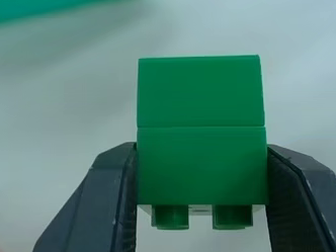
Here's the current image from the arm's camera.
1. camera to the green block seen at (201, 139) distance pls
about 93 millimetres
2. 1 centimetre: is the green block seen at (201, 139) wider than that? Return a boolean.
true
